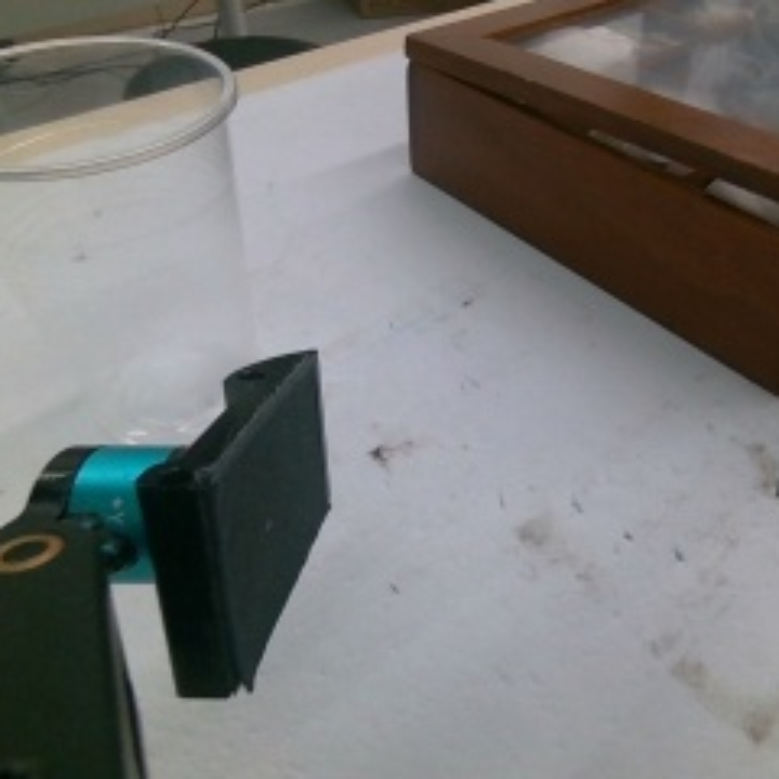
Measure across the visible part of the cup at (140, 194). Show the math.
Actual span ≈ 5.8 cm
Opposite edges: (14, 289), (224, 131)
Span in the image = √((224 - 14)² + (289 - 131)²) = 263 px
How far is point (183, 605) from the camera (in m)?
0.075
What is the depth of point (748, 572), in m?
0.186
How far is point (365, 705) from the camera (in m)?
0.158
